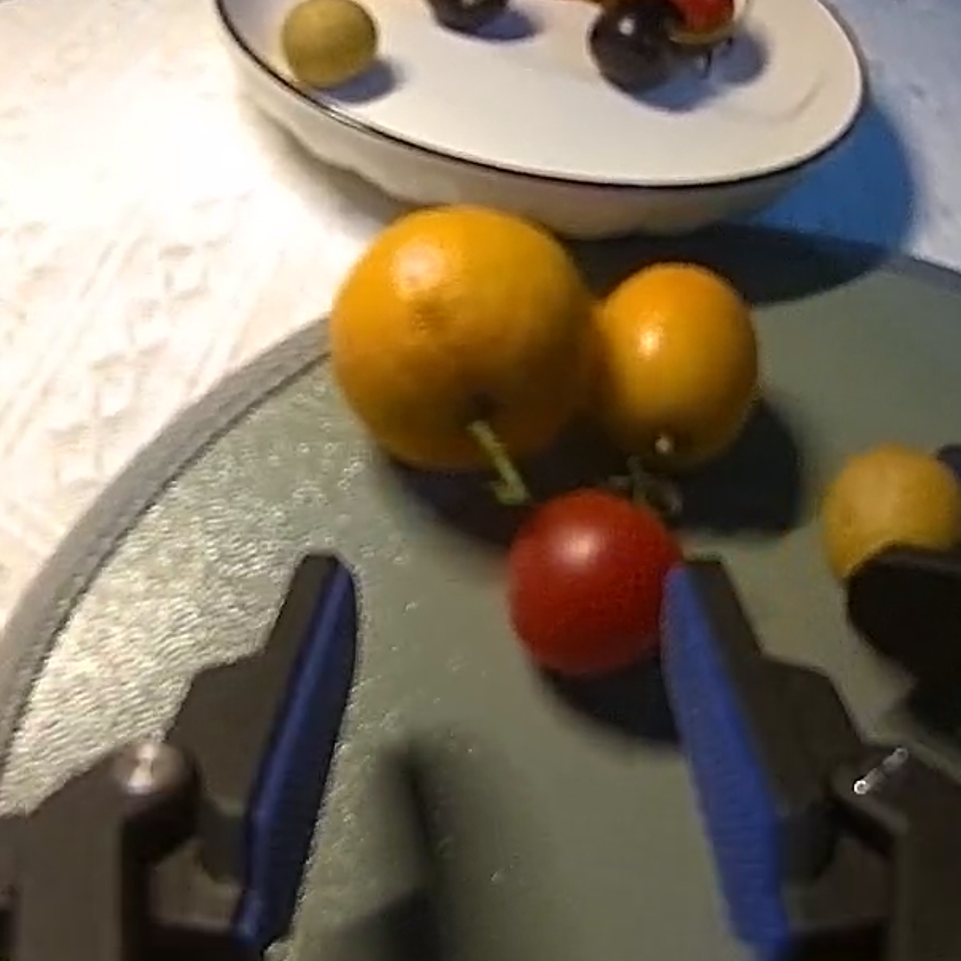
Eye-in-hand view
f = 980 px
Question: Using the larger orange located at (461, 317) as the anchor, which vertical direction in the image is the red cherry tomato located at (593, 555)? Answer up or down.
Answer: down

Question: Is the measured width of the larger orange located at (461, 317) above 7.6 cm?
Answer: no

